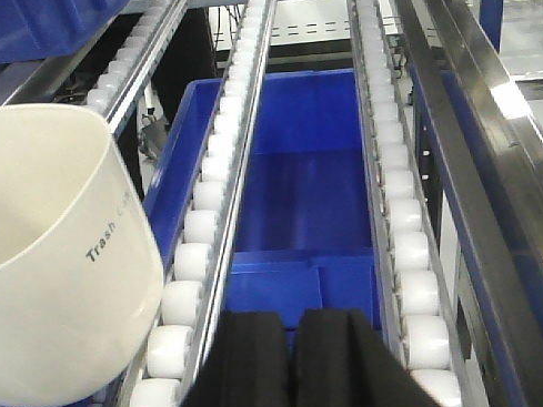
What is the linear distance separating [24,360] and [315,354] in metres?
0.22

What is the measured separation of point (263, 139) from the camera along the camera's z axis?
1099 mm

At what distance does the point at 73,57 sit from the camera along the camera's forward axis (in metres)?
0.66

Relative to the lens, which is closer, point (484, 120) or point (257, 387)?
point (257, 387)

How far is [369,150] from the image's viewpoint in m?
0.47

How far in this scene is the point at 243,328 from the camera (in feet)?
0.33

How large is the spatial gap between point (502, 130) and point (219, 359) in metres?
0.36

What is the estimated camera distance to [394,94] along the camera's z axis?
1.732 ft

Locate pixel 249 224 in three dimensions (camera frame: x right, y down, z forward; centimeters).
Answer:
(-3.9, 3.8, 97.5)

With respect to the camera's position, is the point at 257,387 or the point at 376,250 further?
the point at 376,250

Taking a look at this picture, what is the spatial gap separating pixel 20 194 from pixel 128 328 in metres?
0.12

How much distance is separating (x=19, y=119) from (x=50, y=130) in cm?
1.8

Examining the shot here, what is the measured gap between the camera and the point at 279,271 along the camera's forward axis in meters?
0.69

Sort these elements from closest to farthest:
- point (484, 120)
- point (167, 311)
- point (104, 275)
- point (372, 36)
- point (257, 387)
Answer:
point (257, 387) → point (104, 275) → point (167, 311) → point (484, 120) → point (372, 36)

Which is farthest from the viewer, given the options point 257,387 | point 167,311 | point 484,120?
point 484,120

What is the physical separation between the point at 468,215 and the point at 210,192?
0.639 feet

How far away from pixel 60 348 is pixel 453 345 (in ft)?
0.66

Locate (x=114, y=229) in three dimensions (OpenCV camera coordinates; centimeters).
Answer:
(-7.9, 1.3, 28.1)

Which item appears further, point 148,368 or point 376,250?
point 376,250

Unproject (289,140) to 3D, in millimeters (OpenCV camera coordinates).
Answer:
(35, -126, 1089)

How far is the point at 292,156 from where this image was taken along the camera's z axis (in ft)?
3.60

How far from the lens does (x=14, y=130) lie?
33.4 centimetres

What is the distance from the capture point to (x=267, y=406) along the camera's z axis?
7.7cm
